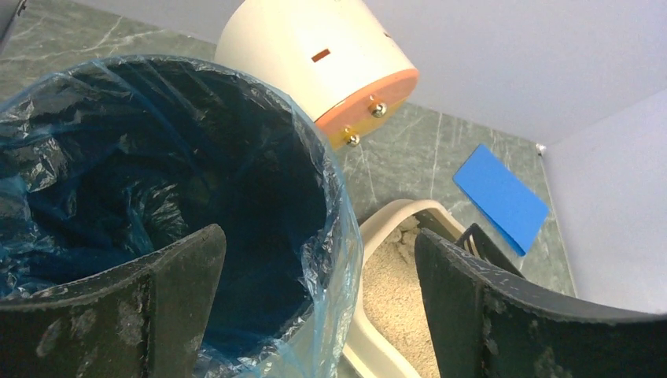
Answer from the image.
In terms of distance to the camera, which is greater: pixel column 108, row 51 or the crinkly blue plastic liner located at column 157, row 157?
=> Pixel column 108, row 51.
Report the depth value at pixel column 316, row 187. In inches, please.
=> About 11.4 inches.
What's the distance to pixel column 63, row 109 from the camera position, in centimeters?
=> About 22.6 centimeters.
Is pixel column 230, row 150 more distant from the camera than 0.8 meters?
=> No.
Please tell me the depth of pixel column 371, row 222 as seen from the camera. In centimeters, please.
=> About 53.6 centimeters.
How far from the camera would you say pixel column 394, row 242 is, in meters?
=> About 0.583 meters.
